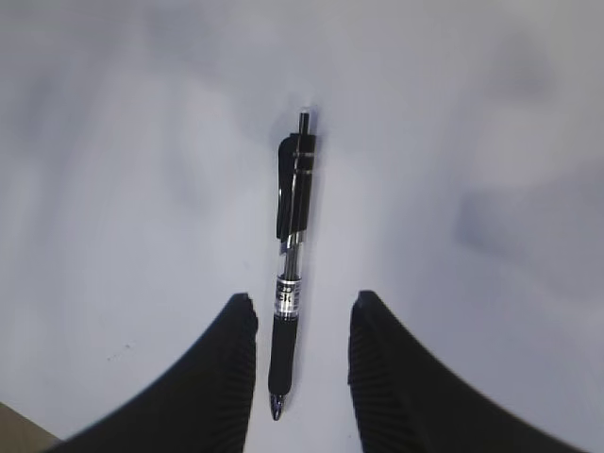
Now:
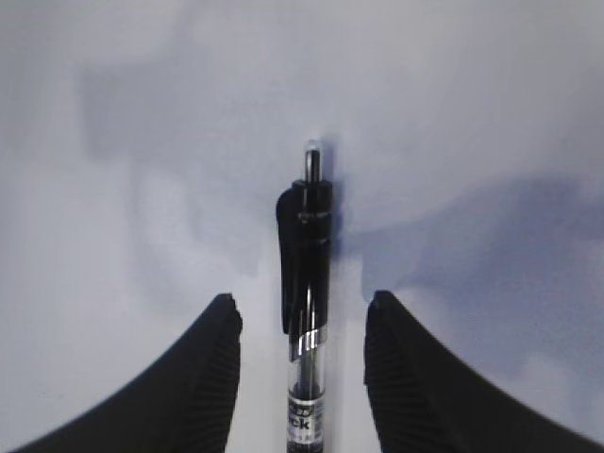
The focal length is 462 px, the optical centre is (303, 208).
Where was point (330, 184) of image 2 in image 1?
[314, 136]
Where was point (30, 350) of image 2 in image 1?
[83, 257]
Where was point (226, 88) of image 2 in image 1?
[250, 71]
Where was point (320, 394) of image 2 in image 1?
[299, 278]
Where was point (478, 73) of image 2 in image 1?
[406, 71]
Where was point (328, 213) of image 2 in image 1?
[312, 155]
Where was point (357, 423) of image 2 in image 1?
[321, 304]
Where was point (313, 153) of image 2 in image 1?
[305, 115]
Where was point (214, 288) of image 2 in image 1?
[230, 208]
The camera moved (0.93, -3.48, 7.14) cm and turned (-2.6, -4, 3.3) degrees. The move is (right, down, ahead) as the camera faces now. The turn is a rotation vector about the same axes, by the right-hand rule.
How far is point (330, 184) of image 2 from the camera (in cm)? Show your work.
Match in image 1: (314, 136)
Lens distortion: small
With the camera's turn undone = (314, 136) rotated by (2.6, 4, -3.3) degrees = (342, 113)
Disparity in y = 113 − 184 = -71 px
Pixels from centre = 113 − 208 = -95 px
Depth = (focal length × move down − pixels from centre × move ahead) ÷ disparity = (462 × (-3.48) − (-95) × 7.14) ÷ (-71) = (-1607.76 − (-678.3)) ÷ (-71) = -929.46 ÷ (-71) = 13.1 cm
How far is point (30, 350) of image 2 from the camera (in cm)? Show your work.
Match in image 1: (83, 257)
Lens distortion: small
With the camera's turn undone = (83, 257) rotated by (2.6, 4, -3.3) degrees = (125, 246)
Disparity in y = 246 − 350 = -104 px
Pixels from centre = 246 − 208 = 38 px
Depth = (focal length × move down − pixels from centre × move ahead) ÷ disparity = (462 × (-3.48) − 38 × 7.14) ÷ (-104) = (-1607.76 − 271.32) ÷ (-104) = -1879.08 ÷ (-104) = 18.1 cm
